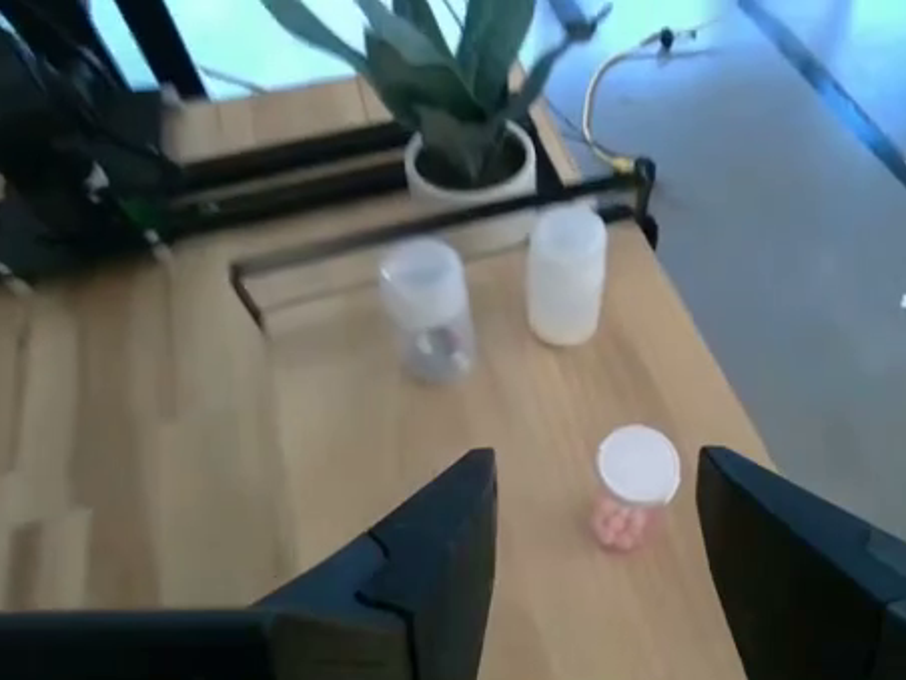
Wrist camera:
Q: Align with the pink bottle seen at (638, 460): left or right?
A: Right
Q: Say the depth of the pink bottle seen at (638, 460). Report lengths in centimetres.
A: Roughly 20.9 cm
Q: Does the hand's line of travel pass the white bottle seen at (570, 233) at a distance of 3 cm or less? Write 1 for yes and 0 for no.
A: 1
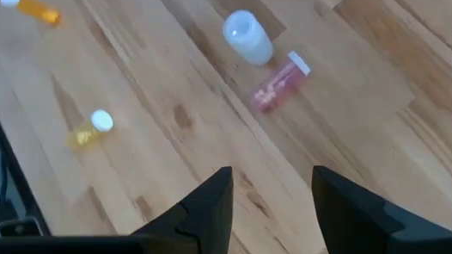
Q: Align with the pale yellow bottle seen at (96, 126): left or right?
A: Left
Q: Say the depth of the pale yellow bottle seen at (96, 126). Report lengths in centimetres.
A: Roughly 34.7 cm
Q: Does the hand's line of travel pass the pink bottle seen at (280, 84) at a distance of 4.2 cm or less? Write 1 for yes and 0 for no.
A: 1
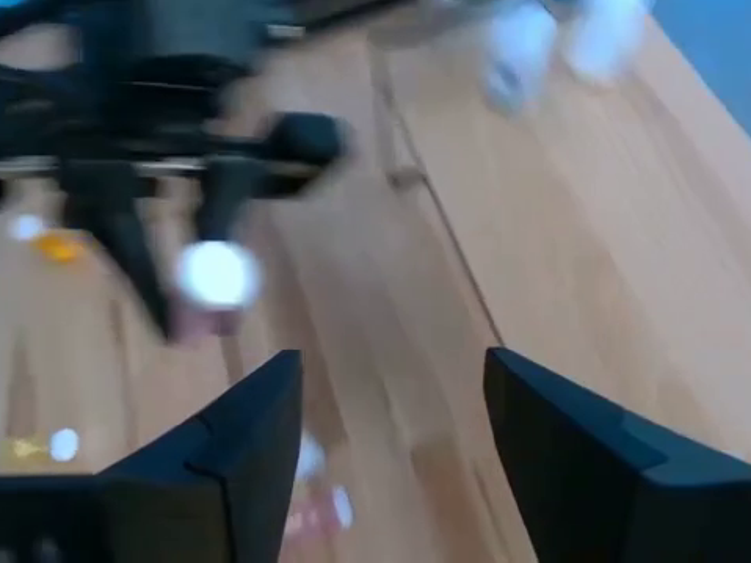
Q: Align with the white bottle seen at (522, 27): left or right?
A: Right
Q: Say the depth of the white bottle seen at (522, 27). Report lengths in centimetres.
A: Roughly 29.8 cm
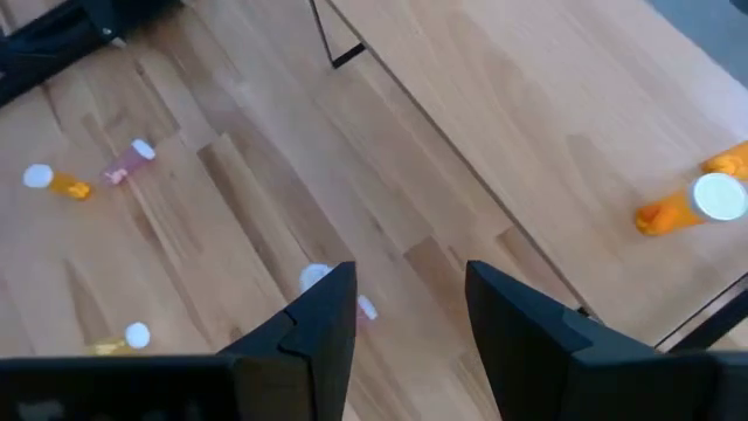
Q: Align with the orange bottle seen at (713, 202): left or right?
A: Right
Q: Say the depth of the orange bottle seen at (713, 202). Report lengths in centimetres.
A: Roughly 20.0 cm
